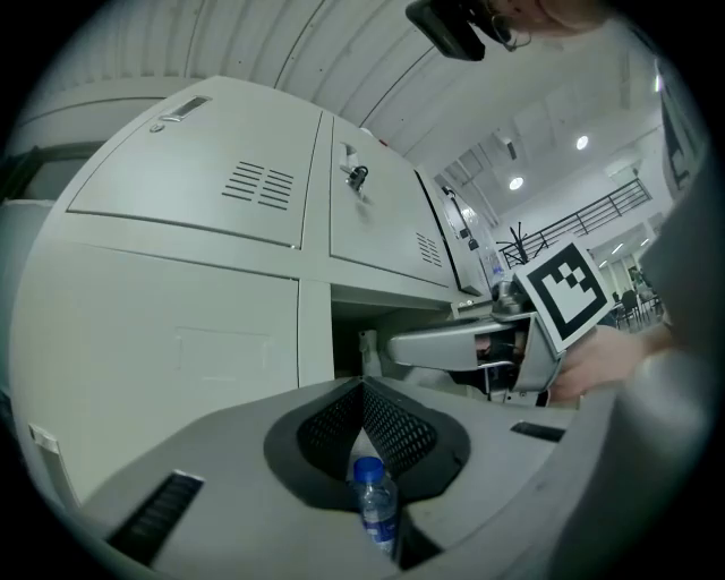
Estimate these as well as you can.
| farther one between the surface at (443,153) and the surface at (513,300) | the surface at (443,153) |
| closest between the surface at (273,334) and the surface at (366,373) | the surface at (273,334) |
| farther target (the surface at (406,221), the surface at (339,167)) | the surface at (406,221) |
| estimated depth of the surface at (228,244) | 0.12 meters |
